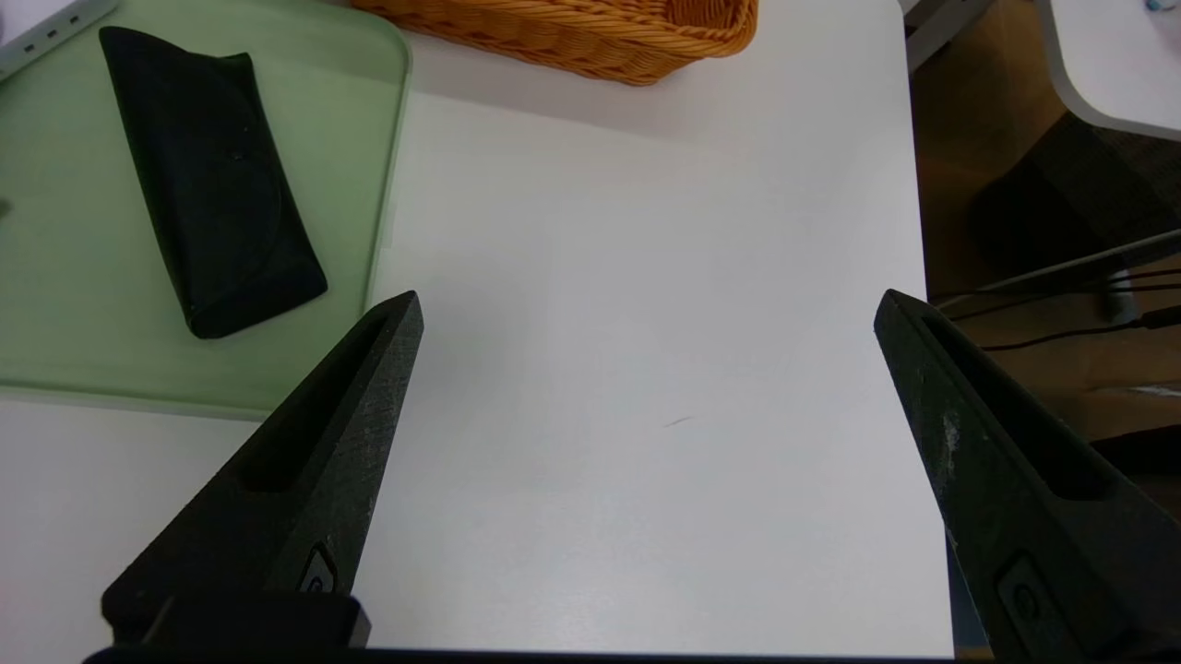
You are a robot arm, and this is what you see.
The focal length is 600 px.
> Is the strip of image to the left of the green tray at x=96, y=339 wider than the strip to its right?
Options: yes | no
no
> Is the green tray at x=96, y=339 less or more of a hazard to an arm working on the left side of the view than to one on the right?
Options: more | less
more
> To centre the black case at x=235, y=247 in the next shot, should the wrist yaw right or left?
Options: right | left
left
